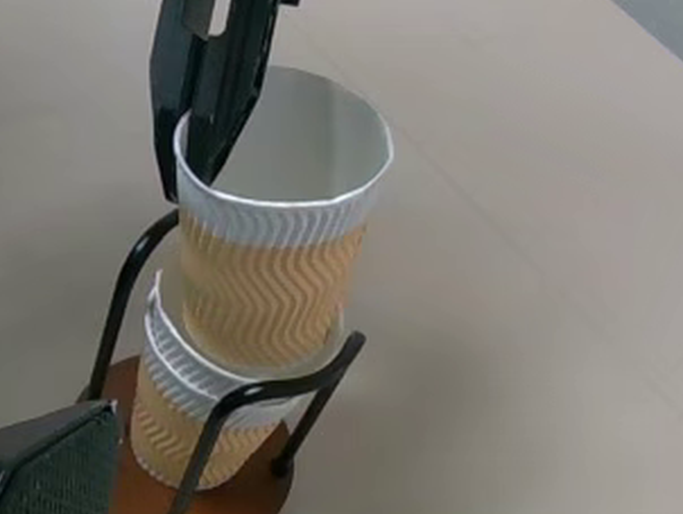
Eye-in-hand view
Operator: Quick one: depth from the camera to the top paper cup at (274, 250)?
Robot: 274 millimetres
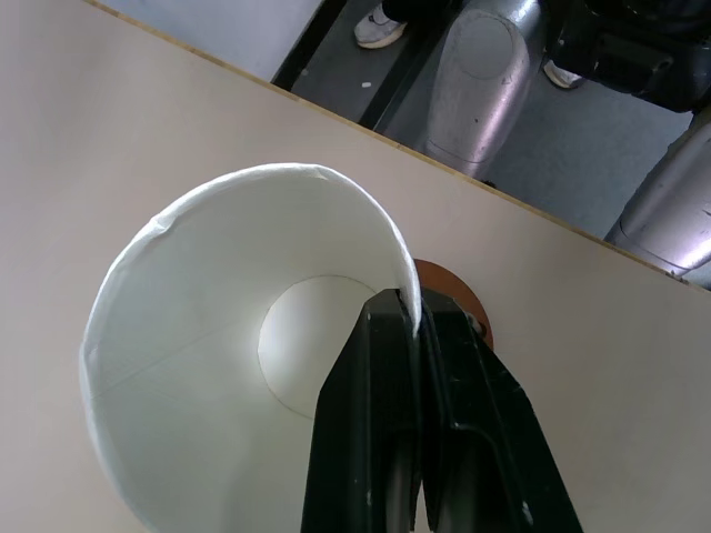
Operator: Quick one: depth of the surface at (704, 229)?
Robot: 360 millimetres
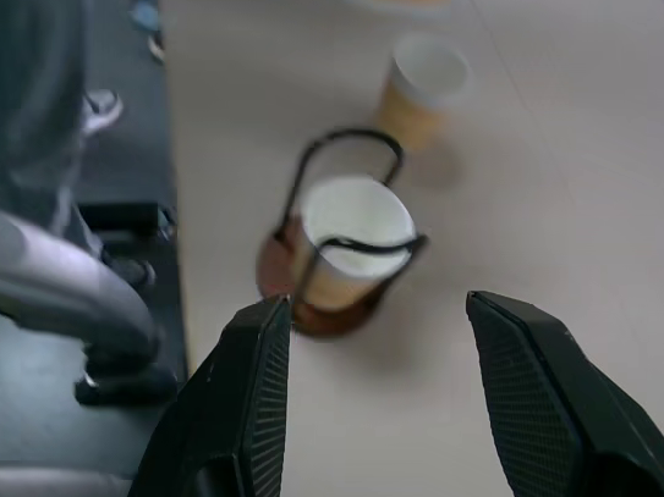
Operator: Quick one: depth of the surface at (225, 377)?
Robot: 71 millimetres
